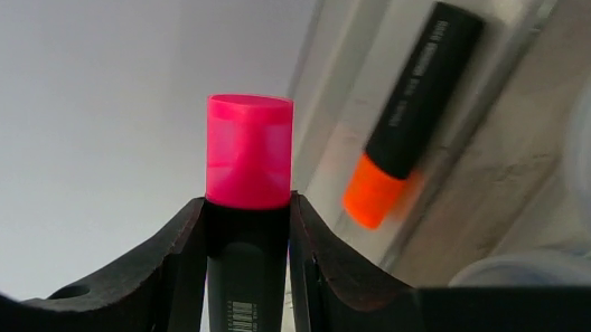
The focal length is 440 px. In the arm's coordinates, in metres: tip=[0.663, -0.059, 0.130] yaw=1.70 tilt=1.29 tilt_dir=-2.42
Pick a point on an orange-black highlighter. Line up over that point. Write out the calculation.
Orange-black highlighter: pixel (443, 49)
Spot straight below the gripper: (441, 197)
Error right in the picture ≈ 0.015 m
Error up in the picture ≈ 0.059 m
Picture right, in the arm's axes = (cos(yaw), sin(yaw)) = (cos(1.70), sin(1.70)) = (-0.129, 0.992)
Picture up, in the arm's axes = (-sin(yaw), cos(yaw)) = (-0.992, -0.129)
Move = error right × picture right + error up × picture up = 0.015 × (-0.129, 0.992) + 0.059 × (-0.992, -0.129) = (-0.060, 0.007) m
Goal = tip + move = (0.663, -0.059) + (-0.060, 0.007) = (0.603, -0.052) m
Length of the move = √((-0.060)² + 0.007²) = 0.060 m
Already lined up (within 0.02 m)? 0.060 ≥ 0.02, so no
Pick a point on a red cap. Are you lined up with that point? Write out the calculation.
Red cap: pixel (249, 153)
Spot straight below the gripper: (441, 197)
Error right in the picture ≈ 0.019 m (as if seen from straight overhead; perspective puts the point's pixel left of the landing spot)
Error up in the picture ≈ 0.017 m
Picture right, in the arm's axes = (cos(yaw), sin(yaw)) = (cos(1.70), sin(1.70)) = (-0.129, 0.992)
Picture up, in the arm's axes = (-sin(yaw), cos(yaw)) = (-0.992, -0.129)
Move = error right × picture right + error up × picture up = 0.019 × (-0.129, 0.992) + 0.017 × (-0.992, -0.129) = (-0.019, 0.017) m
Goal = tip + move = (0.663, -0.059) + (-0.019, 0.017) = (0.644, -0.042) m
Length of the move = √((-0.019)² + 0.017²) = 0.025 m
Lined up (within 0.02 m)? 0.025 ≥ 0.02, so no
